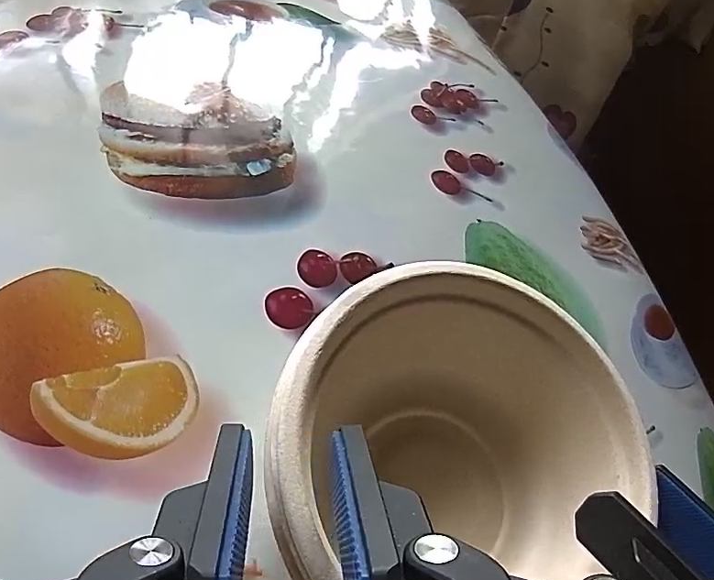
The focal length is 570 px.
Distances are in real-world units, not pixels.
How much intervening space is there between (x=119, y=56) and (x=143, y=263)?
0.129 metres

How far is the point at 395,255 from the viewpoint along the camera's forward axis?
264 mm

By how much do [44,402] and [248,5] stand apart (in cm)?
28.6

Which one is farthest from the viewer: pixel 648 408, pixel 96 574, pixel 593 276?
pixel 593 276

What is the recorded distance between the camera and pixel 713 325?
85.9 centimetres

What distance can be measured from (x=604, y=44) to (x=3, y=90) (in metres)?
0.573

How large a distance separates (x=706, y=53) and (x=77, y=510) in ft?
3.563

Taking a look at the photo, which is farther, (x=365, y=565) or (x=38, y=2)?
(x=38, y=2)

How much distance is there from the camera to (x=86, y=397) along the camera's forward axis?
0.163 m

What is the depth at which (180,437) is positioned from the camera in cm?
17.2

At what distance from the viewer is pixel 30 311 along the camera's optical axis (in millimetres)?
168

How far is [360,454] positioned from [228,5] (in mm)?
313

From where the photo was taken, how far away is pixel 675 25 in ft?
2.653

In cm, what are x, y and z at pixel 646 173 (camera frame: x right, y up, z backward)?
(54.2, 21.3, -93.3)

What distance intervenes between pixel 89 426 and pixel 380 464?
0.096 meters

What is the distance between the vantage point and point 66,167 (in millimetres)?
204

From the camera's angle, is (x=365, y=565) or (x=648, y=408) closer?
(x=365, y=565)

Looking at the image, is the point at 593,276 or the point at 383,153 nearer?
the point at 383,153

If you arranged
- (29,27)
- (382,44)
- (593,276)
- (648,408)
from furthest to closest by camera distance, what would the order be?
(382,44)
(593,276)
(648,408)
(29,27)

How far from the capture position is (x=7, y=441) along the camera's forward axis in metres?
0.143

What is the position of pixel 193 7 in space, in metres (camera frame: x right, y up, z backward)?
(-0.096, 0.175, -0.305)

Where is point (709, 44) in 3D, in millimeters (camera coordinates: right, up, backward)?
(643, 430, -791)

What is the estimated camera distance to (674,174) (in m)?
0.892
